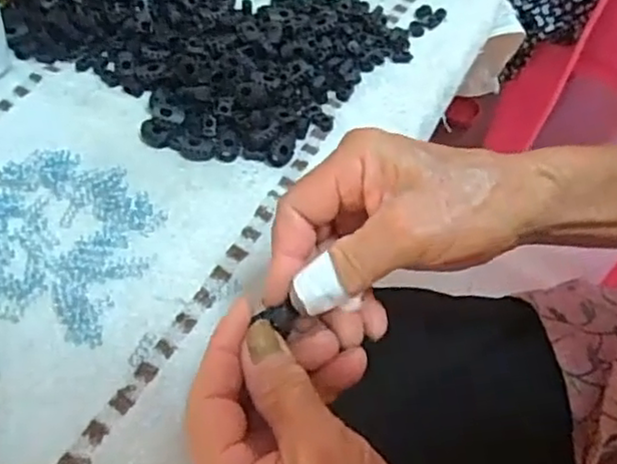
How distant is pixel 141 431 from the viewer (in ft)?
1.064

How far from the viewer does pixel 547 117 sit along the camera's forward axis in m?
0.840

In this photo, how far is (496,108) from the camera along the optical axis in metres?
0.839

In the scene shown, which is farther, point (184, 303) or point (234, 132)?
point (234, 132)

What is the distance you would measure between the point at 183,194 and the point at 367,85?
0.536 feet

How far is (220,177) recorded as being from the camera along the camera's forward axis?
42.5 centimetres

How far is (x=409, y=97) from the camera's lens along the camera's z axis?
1.577 ft

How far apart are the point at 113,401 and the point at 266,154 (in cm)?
17.9

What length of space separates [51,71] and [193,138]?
0.431 feet

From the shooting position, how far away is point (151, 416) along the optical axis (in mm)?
329

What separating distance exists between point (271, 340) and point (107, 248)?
14.7cm

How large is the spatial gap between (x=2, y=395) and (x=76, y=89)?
0.221 metres

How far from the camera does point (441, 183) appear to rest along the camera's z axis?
0.920ft

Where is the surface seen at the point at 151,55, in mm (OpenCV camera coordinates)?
(-114, -129, 461)

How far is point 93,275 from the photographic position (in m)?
0.372

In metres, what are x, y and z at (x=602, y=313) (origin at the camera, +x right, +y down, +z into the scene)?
(0.193, 0.052, 0.443)

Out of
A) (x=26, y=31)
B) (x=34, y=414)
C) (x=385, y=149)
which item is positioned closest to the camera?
(x=385, y=149)

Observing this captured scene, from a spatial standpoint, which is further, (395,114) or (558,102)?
(558,102)

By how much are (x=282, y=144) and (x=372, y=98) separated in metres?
0.089

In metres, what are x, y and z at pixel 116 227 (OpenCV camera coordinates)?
(-0.115, -0.003, 0.392)

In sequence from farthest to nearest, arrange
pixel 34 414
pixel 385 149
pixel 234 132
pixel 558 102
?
1. pixel 558 102
2. pixel 234 132
3. pixel 34 414
4. pixel 385 149

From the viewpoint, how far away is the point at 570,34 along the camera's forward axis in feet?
2.573

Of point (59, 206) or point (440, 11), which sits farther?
point (440, 11)
